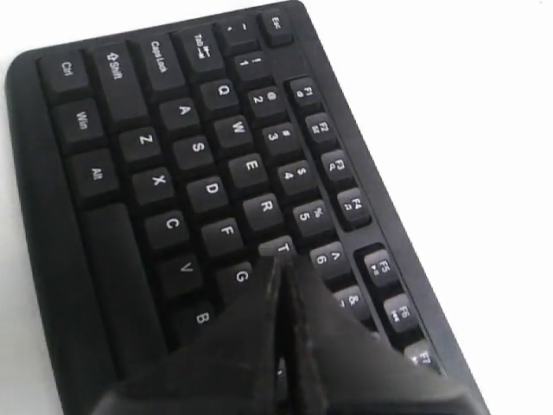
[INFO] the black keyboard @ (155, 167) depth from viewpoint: 17 centimetres
